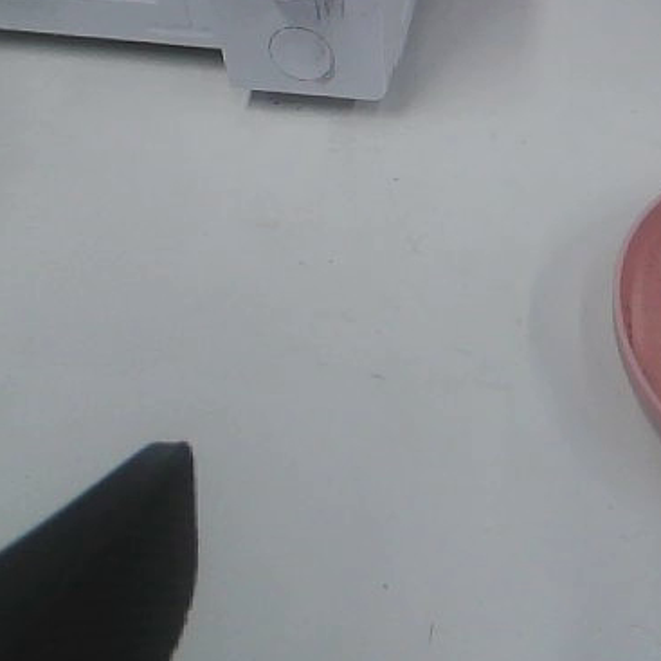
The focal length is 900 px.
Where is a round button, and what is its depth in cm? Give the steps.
Pixel: (299, 51)
Endpoints: (271, 54), (332, 54)
Size in the image = 332 - 271 = 61 px
Actual size ≈ 3.5 cm
Distance from the camera = focal length * actual size / size in the image = 900 * 3.5 / 61 = 51.6 cm
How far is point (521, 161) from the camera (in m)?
0.519
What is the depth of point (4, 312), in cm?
44.3
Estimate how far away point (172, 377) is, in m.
0.421
